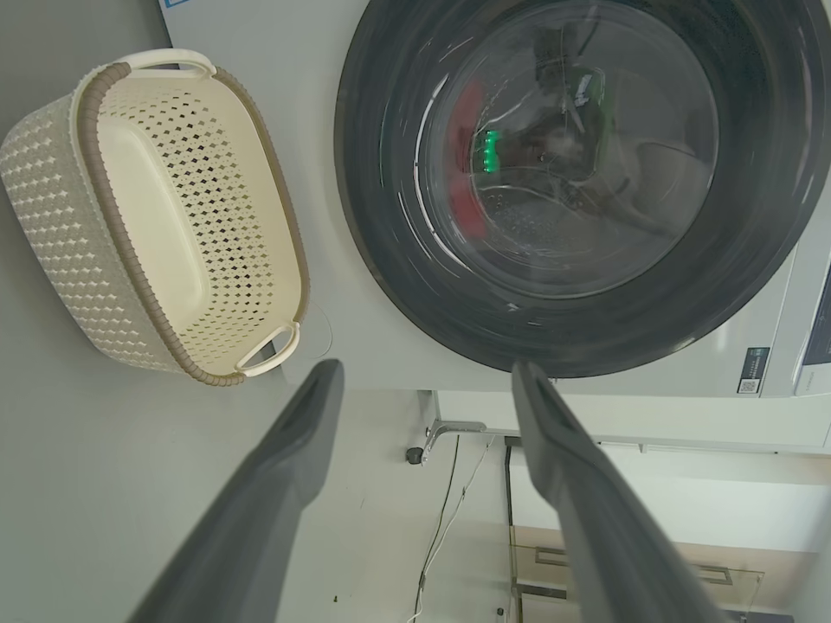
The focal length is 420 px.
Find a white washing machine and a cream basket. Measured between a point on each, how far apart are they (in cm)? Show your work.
White washing machine: pixel (613, 184), depth ≈ 40.2 cm
Cream basket: pixel (140, 171), depth ≈ 39.5 cm
Gap in the image plane ≈ 45.3 cm
Depth gap = 40.2 − 39.5 = 0.7 cm
Straight-line distance = √(gap in the image plane² + depth gap²) = √(45.3² + 0.7²) = 45.3 cm
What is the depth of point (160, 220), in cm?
41.8
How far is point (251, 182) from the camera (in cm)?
40.8
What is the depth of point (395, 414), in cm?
119.1
